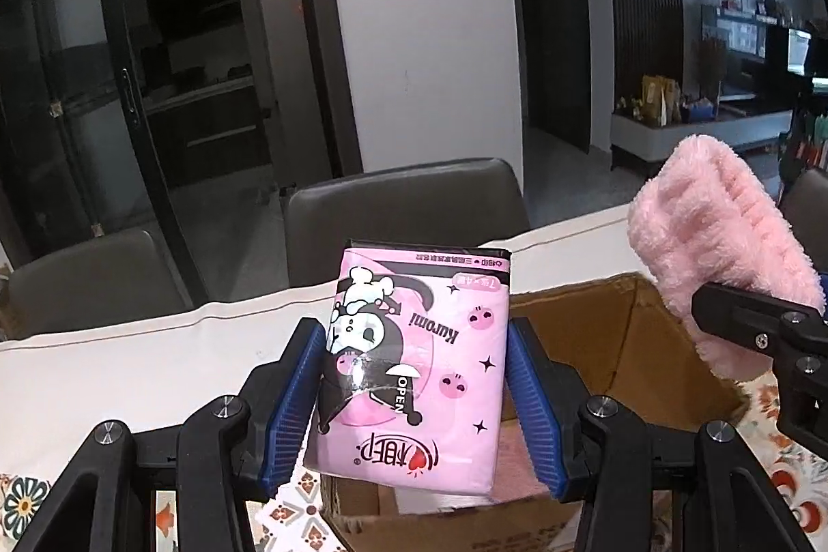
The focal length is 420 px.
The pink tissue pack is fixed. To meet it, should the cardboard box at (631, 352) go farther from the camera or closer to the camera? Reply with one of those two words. closer
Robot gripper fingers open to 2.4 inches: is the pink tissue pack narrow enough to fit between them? yes
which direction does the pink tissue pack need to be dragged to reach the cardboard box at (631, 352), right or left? right
